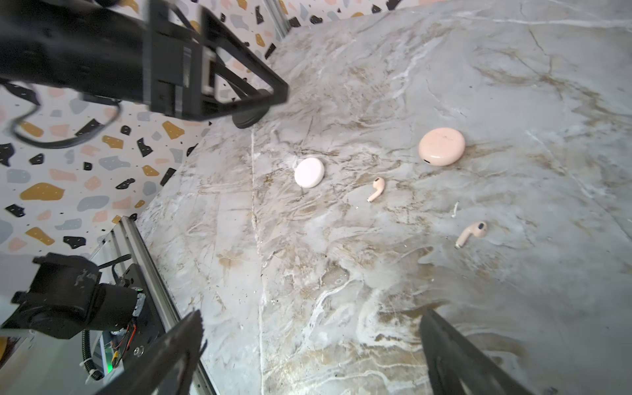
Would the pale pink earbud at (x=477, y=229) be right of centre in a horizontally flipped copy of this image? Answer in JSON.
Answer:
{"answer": "no"}
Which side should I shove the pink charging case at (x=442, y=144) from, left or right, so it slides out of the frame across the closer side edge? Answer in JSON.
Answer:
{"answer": "left"}
